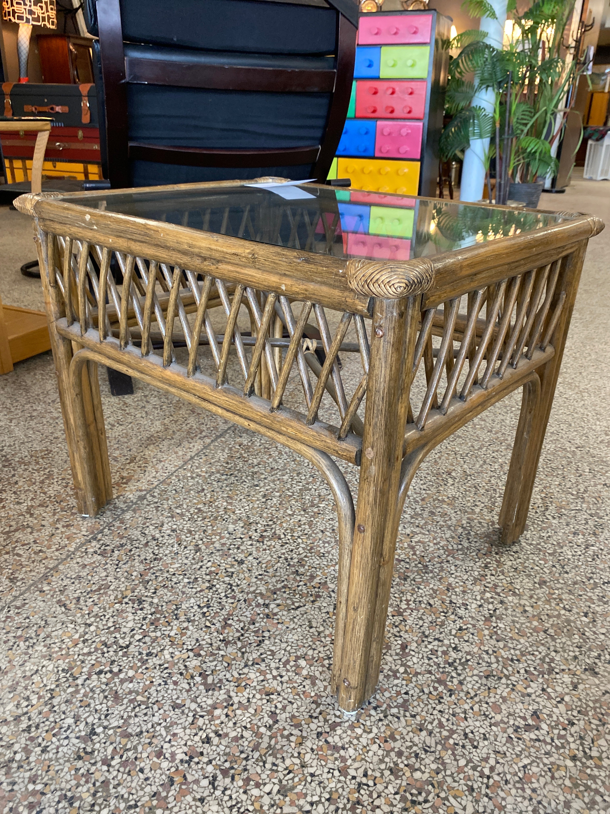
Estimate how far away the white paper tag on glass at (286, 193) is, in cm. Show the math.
Edge pixels: (244, 183), (315, 179)
Real size ≈ 14.6 cm
Size in pixels = √((315 − 244)² + (183 − 179)²) = 71 px
Focal length ≈ 580 px
Distance = focal length × real size ÷ size in pixels = 580 × 14.6 ÷ 71 = 119.3 cm
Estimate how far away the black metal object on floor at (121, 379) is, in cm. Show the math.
Edge pixels: (114, 369), (114, 395)
Real size ≈ 7.4 cm
Size in pixels = 395 − 369 = 26 px
Distance = focal length × real size ÷ size in pixels = 580 × 7.4 ÷ 26 = 165.1 cm
